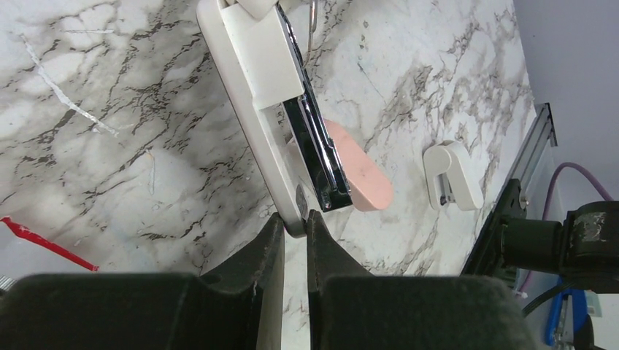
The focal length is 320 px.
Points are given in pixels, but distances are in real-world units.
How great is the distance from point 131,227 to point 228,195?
47 millimetres

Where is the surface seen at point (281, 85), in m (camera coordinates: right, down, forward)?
(-0.012, -0.035, 0.117)

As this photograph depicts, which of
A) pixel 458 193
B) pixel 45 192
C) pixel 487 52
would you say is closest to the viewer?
pixel 45 192

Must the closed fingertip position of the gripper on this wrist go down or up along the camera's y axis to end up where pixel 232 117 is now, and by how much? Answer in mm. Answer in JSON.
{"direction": "up", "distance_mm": 52}

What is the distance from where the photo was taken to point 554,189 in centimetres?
60.5

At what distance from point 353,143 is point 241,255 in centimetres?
10.6

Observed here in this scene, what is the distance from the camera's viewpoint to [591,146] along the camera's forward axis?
1.825 feet

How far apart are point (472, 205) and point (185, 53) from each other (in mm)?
254

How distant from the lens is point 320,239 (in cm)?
10.6

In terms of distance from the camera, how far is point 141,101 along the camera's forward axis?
0.138 meters

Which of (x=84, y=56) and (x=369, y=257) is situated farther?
(x=369, y=257)

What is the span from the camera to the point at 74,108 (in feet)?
0.402

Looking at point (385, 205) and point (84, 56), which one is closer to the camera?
point (84, 56)

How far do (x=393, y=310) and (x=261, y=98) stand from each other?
10.0 centimetres

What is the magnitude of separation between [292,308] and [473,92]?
0.327 metres

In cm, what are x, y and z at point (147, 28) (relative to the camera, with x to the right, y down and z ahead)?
(-7.4, -6.7, 14.0)

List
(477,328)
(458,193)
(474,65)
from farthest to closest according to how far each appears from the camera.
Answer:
(474,65) > (458,193) > (477,328)

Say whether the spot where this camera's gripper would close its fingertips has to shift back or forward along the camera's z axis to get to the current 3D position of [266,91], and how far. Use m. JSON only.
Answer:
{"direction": "back", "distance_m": 0.032}

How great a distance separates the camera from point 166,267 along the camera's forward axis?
144mm

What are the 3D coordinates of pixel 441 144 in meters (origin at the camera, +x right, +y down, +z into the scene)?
(0.118, -0.031, 0.288)

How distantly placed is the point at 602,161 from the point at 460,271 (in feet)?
1.431

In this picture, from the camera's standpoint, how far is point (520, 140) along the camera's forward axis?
19.21 inches

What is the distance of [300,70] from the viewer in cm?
11.9

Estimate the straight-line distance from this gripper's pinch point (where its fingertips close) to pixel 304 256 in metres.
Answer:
0.059

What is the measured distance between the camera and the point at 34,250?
0.114 m

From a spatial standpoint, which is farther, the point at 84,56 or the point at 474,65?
the point at 474,65

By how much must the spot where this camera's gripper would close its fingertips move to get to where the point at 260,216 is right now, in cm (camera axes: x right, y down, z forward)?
(-2.2, 0.2, 2.9)
